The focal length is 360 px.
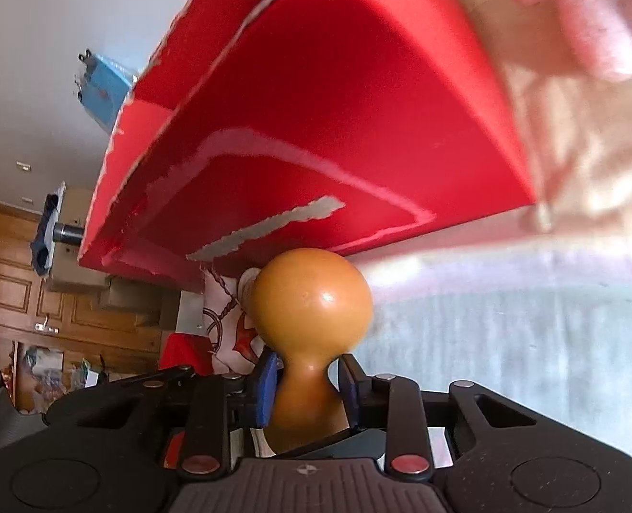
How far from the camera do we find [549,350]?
0.119 meters

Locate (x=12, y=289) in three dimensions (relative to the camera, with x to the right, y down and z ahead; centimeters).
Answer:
(-205.1, 19.4, 176.4)

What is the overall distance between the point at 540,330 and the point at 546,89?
120mm

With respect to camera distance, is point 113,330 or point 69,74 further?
point 113,330

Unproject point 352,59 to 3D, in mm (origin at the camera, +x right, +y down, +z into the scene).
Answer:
(10, -53, 86)

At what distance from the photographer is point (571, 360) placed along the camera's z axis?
0.111 metres

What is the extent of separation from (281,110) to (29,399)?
9.240 ft

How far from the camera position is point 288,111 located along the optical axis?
0.106m

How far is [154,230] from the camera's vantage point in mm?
192

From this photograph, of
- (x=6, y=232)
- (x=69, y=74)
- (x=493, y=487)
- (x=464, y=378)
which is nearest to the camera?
(x=493, y=487)

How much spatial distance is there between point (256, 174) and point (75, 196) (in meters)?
1.256

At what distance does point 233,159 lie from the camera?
13.1cm

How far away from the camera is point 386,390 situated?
92 millimetres

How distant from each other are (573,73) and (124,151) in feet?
1.188

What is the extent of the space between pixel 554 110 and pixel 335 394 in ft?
0.542

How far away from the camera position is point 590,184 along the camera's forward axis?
0.392 ft

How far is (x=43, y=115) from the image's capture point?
905mm

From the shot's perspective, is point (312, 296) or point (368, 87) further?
point (312, 296)

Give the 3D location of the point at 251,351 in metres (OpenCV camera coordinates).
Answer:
(-0.038, 0.056, 0.205)

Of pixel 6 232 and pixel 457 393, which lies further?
pixel 6 232

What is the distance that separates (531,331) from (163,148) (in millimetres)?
164

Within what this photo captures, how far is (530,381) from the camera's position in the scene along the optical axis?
12.2 centimetres

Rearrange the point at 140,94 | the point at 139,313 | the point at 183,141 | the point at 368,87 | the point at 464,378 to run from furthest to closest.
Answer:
the point at 139,313 → the point at 140,94 → the point at 464,378 → the point at 183,141 → the point at 368,87
